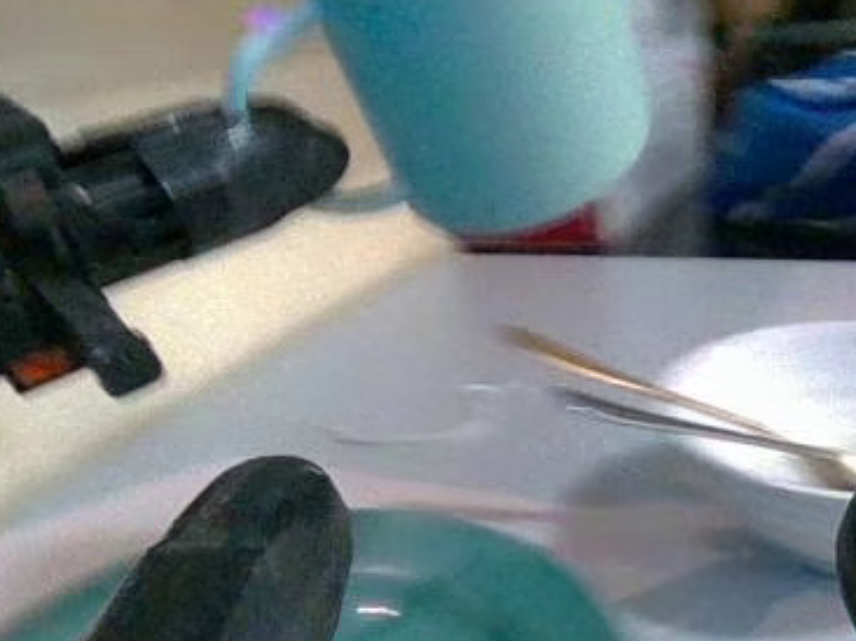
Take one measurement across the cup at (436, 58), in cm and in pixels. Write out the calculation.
Actual size ≈ 9.8 cm
Edge pixels: (235, 58), (639, 58)
Size in pixels = 639 − 235 = 404 px
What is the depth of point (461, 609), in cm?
31.9
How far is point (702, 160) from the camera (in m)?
0.984
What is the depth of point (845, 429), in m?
0.390
